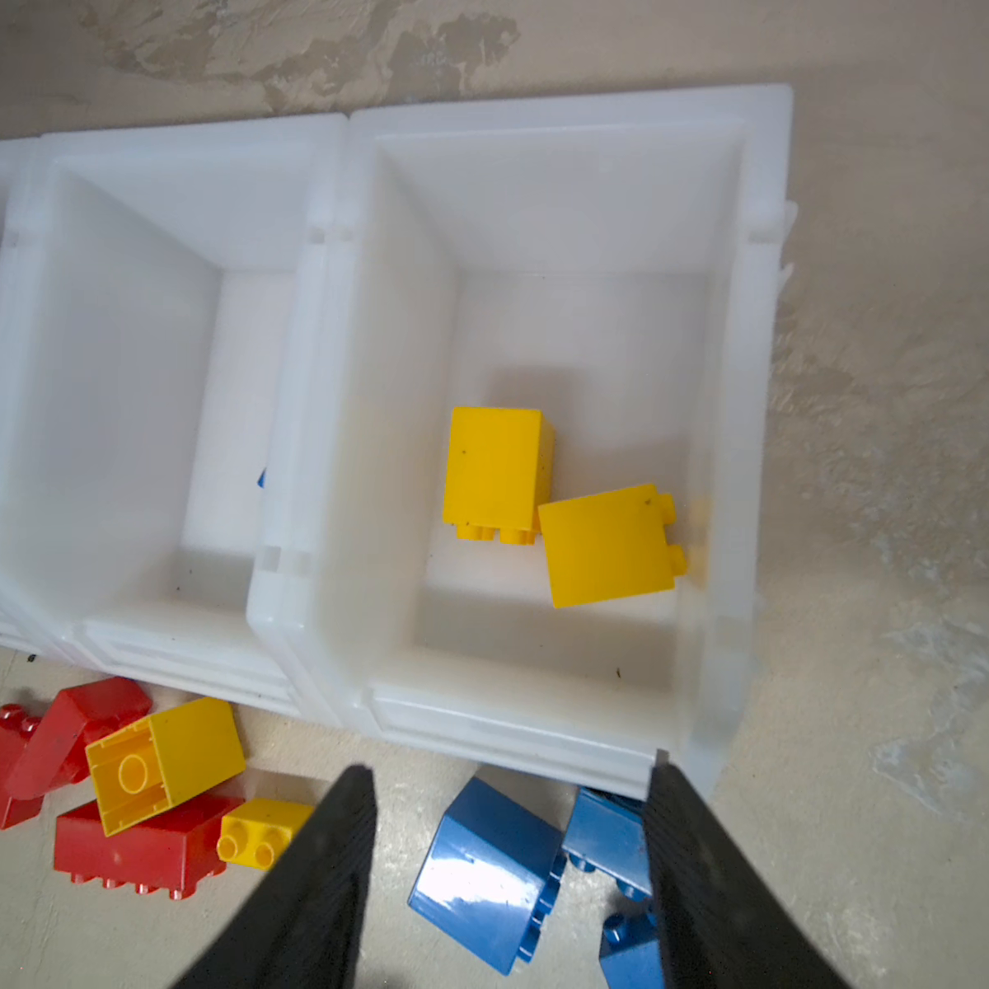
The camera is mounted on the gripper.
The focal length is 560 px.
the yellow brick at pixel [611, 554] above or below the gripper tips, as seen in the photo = above
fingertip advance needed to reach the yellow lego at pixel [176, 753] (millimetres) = 85
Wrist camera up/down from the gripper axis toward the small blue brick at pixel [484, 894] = down
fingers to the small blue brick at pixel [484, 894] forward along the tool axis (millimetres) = 44
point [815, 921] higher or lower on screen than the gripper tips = lower
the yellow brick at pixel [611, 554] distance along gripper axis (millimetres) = 88
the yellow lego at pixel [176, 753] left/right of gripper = left
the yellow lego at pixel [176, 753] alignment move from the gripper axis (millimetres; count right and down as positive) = (-125, 91)
